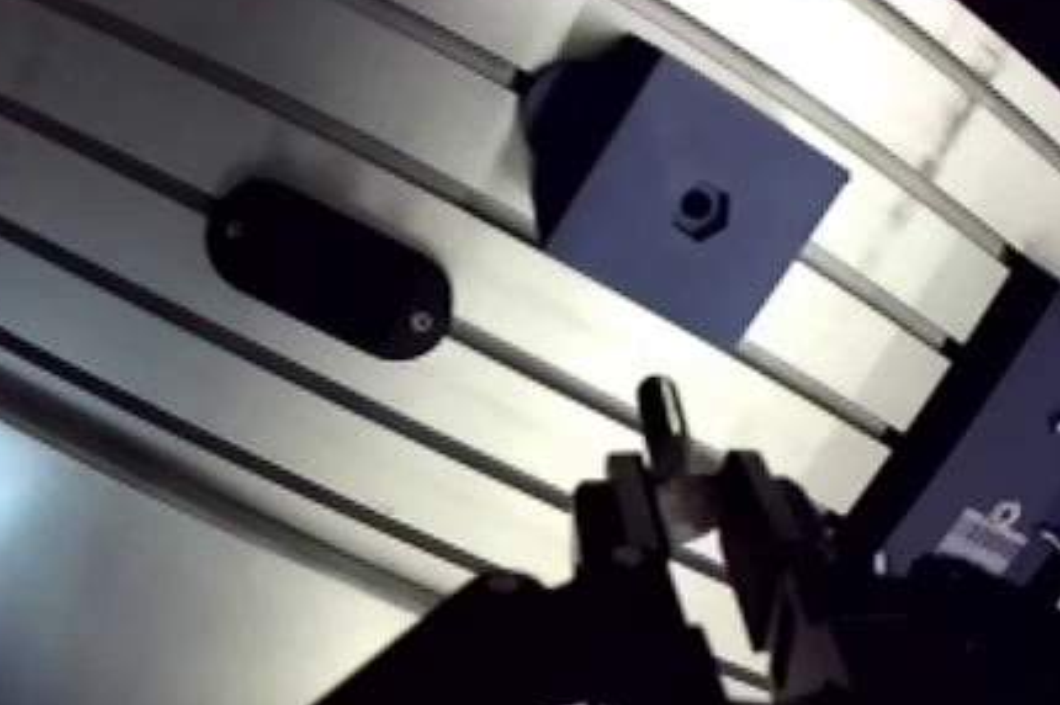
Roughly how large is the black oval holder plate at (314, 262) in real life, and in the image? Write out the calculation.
True span ≈ 10.4 cm
Edges: (209, 213), (446, 328)
Span in the image = √((446 − 209)² + (328 − 213)²) = 263 px
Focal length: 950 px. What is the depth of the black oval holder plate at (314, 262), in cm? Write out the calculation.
Distance from the camera = focal length × true span / span in the image = 950 × 10.4 / 263 = 37.6 cm
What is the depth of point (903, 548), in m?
0.43
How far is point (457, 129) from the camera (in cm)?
34.8
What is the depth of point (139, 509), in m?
0.40
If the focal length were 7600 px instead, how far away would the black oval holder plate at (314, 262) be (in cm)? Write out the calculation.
Distance from the camera = focal length × true span / span in the image = 7600 × 10.4 / 263 = 300.5 cm
